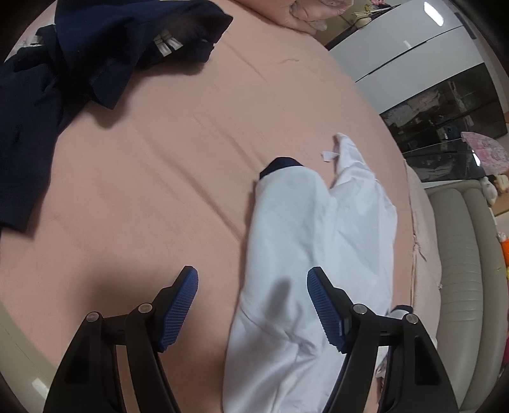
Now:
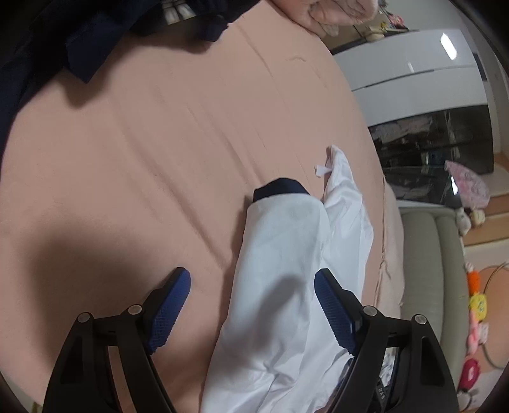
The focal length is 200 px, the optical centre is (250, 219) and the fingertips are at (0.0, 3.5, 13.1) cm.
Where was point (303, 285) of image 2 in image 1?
[310, 245]
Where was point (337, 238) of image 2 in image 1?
[353, 213]
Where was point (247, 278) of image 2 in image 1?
[258, 243]
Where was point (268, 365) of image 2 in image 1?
[289, 332]
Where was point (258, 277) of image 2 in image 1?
[267, 241]
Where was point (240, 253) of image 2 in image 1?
[251, 224]
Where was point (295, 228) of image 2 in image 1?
[294, 195]
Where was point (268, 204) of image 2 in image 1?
[269, 179]
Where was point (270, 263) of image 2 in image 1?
[276, 227]
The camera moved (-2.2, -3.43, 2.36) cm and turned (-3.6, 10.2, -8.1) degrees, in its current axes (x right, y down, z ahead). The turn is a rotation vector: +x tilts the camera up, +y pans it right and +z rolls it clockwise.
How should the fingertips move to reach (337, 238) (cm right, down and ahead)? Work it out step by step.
Same point in image 1: (353, 213)
Lens distortion: too large to triangulate
Depth ≈ 26.2 cm
Right of the camera ≈ 12.2 cm
Down from the camera ≈ 2.6 cm
Offset = (right, down, depth) - fingertips = (12.2, 2.6, 26.2) - (0.0, 3.5, 13.1) = (12.2, -0.9, 13.1) cm
Between the fingers? no
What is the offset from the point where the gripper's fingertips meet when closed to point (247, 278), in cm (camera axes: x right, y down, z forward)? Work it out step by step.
Same point in image 1: (258, 243)
Lens distortion: small
Without the rotation = (258, 243) rotated by (3.6, -10.2, 8.1) degrees = (220, 229)
Parallax in y = 229 - 278 = -49 px
Pixels from centre = 229 - 219 = 10 px
Depth = (focal length × move down - pixels from centre × move ahead) / parallax = (200 × (-3.43) - 10 × 2.36) / (-49) = (-686 - 23.6) / (-49) = -709.6 / (-49) = 14.5 cm
Right of the camera = (x - centre x) × depth / focal length = (247 - 250) × 14.5 / 200 = -0.2 cm
Down from the camera = (y - centre y) × depth / focal length = (278 - 219) × 14.5 / 200 = 4.3 cm
Offset = (right, down, depth) - fingertips = (-0.2, 4.3, 14.5) - (0.0, 3.5, 13.1) = (-0.2, 0.8, 1.4) cm
Between the fingers? maybe
